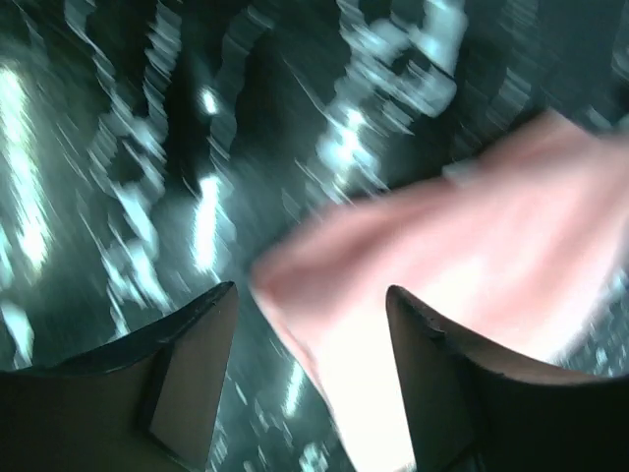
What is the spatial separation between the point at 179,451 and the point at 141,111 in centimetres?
13.0

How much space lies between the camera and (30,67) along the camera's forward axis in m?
0.136

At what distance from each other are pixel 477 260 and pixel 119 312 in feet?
0.651

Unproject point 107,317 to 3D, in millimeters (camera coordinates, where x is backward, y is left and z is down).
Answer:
(-198, 109, 40)

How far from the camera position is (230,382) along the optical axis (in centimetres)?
25.6

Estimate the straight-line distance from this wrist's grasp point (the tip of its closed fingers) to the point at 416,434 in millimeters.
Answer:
66

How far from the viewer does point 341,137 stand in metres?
0.195

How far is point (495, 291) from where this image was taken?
237 mm

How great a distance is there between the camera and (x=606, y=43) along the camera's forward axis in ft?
0.750

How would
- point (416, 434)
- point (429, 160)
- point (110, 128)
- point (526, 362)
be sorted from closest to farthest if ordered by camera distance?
1. point (526, 362)
2. point (416, 434)
3. point (110, 128)
4. point (429, 160)

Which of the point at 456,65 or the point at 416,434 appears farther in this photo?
the point at 456,65

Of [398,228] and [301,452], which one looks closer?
[398,228]

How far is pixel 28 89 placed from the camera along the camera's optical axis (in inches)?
5.45

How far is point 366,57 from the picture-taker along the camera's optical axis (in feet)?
0.587

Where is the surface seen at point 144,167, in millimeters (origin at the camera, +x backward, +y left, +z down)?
(-167, 75, -32)

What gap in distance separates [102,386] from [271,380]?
23.5cm

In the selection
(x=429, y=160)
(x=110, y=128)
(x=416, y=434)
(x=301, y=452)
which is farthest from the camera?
(x=301, y=452)

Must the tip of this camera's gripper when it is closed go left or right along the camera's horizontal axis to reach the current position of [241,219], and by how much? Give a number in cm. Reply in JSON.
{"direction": "left", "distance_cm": 3.7}

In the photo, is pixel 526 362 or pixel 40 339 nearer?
pixel 526 362

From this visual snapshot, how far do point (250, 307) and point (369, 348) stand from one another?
0.076 meters

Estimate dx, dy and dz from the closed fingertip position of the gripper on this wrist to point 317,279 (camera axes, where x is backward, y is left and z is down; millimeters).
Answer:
(-51, -3, 2)

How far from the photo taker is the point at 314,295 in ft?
0.662

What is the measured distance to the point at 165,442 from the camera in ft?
0.243

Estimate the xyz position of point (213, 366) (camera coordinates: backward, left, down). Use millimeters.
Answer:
(-108, 29, 36)

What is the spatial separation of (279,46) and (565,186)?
180 millimetres

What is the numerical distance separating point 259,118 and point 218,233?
0.062 meters

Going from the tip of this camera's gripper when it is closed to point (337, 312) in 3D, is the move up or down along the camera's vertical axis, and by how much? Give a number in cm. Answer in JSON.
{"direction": "down", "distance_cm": 2.0}
